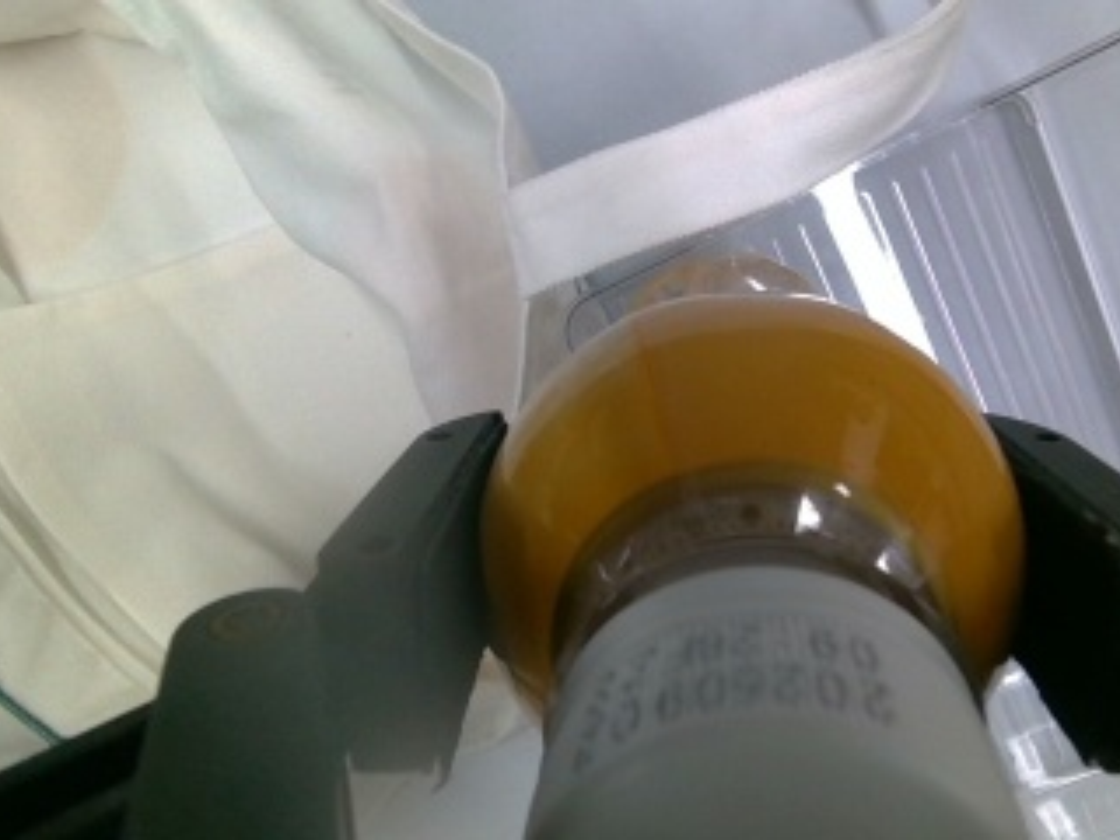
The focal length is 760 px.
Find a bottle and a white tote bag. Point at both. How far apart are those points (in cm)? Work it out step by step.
Bottle: at (754, 533), depth ≈ 6.8 cm
White tote bag: at (208, 257), depth ≈ 26.4 cm
Difference across the image ≈ 18.1 cm
Depth difference = 26.4 − 6.8 = 19.6 cm
Total distance = √(difference across the image² + depth difference²) = √(18.1² + 19.6²) = 26.7 cm
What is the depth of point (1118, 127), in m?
0.243
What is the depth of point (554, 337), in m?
0.190
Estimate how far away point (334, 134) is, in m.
0.187
